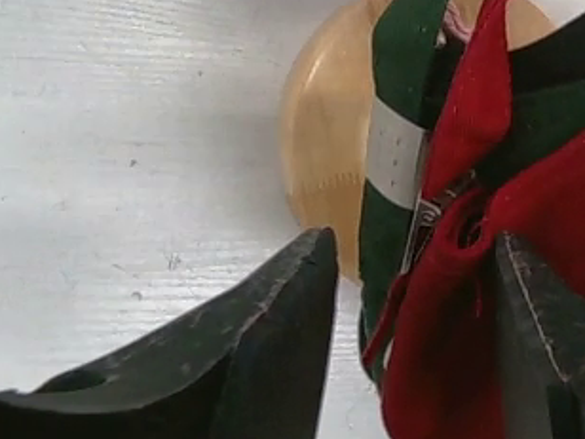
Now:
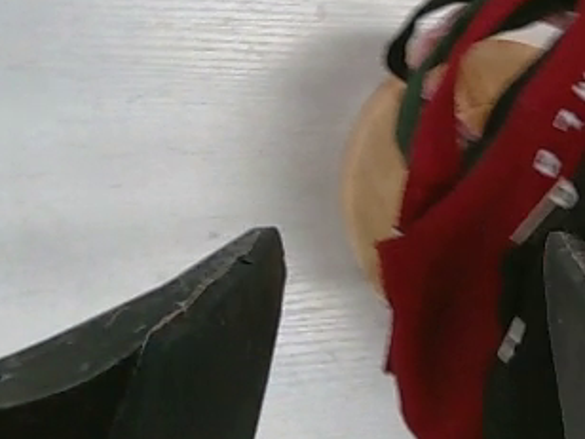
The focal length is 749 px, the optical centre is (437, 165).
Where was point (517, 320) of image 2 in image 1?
moved
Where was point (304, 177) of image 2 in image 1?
[246, 108]
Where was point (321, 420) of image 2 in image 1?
hidden
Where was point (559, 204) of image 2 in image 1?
moved
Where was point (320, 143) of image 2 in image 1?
[266, 71]
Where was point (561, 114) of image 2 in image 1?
moved
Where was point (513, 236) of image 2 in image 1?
moved
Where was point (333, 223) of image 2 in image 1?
[274, 163]
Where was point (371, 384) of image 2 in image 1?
hidden
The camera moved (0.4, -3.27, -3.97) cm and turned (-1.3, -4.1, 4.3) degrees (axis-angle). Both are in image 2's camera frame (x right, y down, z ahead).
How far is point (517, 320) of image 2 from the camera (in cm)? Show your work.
Match in image 1: it moved, so can't triangulate
Depth by eye: about 18.5 cm
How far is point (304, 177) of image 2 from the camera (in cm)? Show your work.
Match in image 1: (246, 108)
Lens distortion: small
With the camera's turn undone = (246, 108) rotated by (1.3, 4.1, -4.3) degrees = (298, 104)
Parallax in y = 104 - 177 = -73 px
Pixels from centre = 104 - 165 = -61 px
Depth = (focal length * move down - pixels from centre * move ahead) / parallax = (749 * (-3.27) - (-61) * (-3.97)) / (-73) = (-2449.23 - 242.17) / (-73) = -2691.4 / (-73) = 36.9 cm
